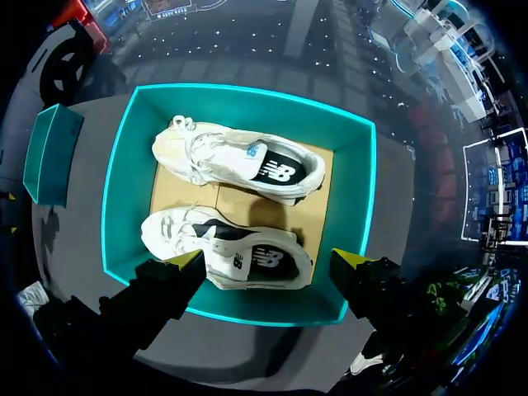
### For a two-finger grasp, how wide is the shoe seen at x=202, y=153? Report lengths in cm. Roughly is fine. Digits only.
8

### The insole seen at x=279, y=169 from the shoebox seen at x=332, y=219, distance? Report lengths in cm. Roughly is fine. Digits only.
14

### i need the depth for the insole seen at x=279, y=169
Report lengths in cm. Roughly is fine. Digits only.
26

